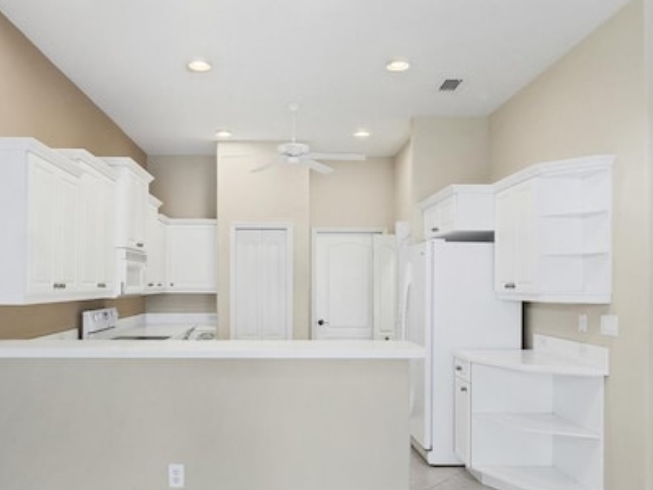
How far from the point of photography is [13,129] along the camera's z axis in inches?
124

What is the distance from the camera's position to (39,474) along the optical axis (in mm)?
2536

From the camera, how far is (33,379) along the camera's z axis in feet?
8.42

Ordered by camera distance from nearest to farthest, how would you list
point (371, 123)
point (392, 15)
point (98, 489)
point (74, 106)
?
point (98, 489) < point (392, 15) < point (74, 106) < point (371, 123)

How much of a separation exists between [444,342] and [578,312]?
3.43ft

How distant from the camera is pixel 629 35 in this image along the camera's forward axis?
3.34 meters

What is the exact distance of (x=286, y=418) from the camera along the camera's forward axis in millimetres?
2676

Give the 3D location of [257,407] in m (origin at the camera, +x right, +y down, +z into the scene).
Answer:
(-0.37, 0.85, 2.67)

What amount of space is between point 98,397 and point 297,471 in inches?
43.8

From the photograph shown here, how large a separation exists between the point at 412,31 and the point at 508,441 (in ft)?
9.81

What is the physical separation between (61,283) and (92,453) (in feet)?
3.24

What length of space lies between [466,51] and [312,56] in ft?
3.53

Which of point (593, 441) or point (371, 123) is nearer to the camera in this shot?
point (593, 441)

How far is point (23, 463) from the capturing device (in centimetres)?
253

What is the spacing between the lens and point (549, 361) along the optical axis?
381 centimetres

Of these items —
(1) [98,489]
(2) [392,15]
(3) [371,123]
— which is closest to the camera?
(1) [98,489]

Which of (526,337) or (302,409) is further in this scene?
(526,337)

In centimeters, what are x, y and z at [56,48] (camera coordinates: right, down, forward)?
(-187, -135, 353)

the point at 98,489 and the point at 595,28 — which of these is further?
the point at 595,28

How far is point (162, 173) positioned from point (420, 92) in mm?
3465

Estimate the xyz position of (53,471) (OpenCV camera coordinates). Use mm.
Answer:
(-1429, 1181, 2545)

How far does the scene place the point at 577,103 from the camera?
12.7 feet

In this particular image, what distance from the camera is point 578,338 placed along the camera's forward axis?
3.72 meters
